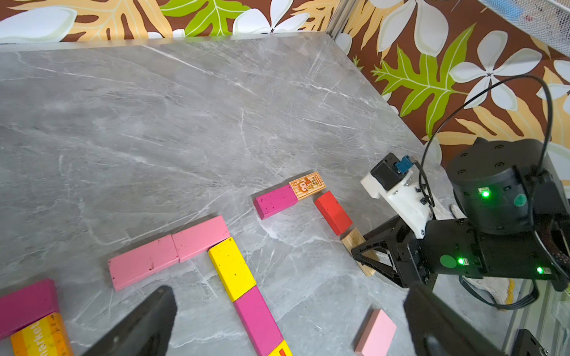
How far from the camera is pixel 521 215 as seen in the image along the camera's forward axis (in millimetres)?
197

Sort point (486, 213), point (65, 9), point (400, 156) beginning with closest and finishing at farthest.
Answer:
point (486, 213)
point (65, 9)
point (400, 156)

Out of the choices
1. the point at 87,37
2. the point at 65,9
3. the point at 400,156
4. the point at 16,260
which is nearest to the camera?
the point at 16,260

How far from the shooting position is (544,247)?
0.197 m

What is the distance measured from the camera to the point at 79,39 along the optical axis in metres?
0.392

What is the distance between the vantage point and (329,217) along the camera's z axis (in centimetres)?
37.5

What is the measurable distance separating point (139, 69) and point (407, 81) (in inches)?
24.12

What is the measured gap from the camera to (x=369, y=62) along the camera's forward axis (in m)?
0.685

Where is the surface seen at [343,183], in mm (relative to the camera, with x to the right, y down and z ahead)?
(105, 8, 434)

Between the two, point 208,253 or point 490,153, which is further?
point 208,253

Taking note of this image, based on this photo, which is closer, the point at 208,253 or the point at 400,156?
the point at 208,253

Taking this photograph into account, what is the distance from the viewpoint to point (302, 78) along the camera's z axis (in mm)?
536

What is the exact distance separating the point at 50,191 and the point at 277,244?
0.869 feet

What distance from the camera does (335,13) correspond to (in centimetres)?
67.9

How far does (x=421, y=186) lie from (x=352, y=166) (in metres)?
0.186

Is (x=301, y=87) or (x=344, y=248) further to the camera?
(x=301, y=87)

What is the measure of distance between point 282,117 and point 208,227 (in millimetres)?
241

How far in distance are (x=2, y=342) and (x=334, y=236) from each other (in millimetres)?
351

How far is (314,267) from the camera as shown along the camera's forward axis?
342mm

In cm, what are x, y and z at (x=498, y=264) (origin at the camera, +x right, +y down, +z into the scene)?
(20.3, 7.6, 23.2)

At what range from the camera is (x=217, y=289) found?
28.8 centimetres

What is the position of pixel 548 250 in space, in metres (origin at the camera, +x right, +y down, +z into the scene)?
(0.213, 0.054, 0.196)
